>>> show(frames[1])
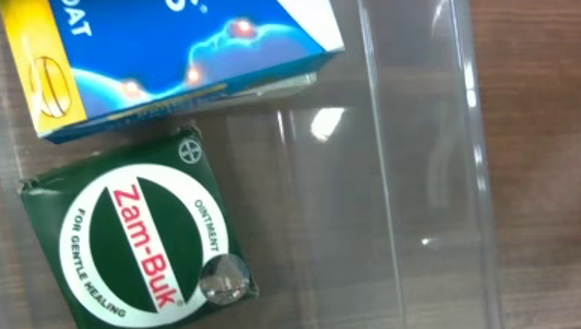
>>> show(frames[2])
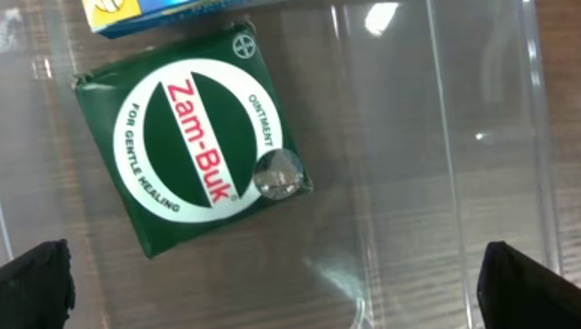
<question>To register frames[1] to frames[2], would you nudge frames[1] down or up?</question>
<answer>up</answer>
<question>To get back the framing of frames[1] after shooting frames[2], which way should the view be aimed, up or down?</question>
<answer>up</answer>
